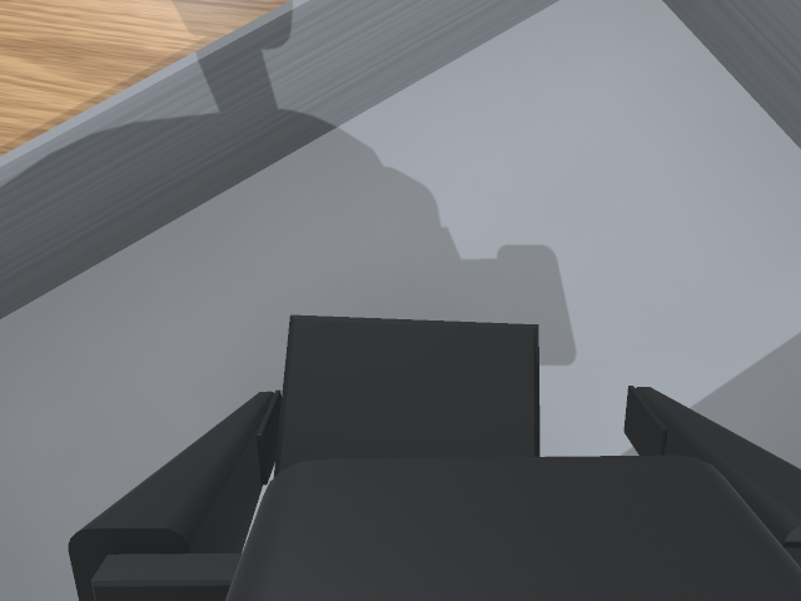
In this image, the bin at x=402, y=210 sits on the gripper's left.
From the wrist cam's viewpoint, getting the tool on point x=766, y=99 means going up.
The arm's lateral step to align the jaws with point x=591, y=36 is 2 inches to the right.
Of the two candidates, point x=29, y=462 and the block at x=408, y=390, the one nearest the TCP is the block at x=408, y=390.
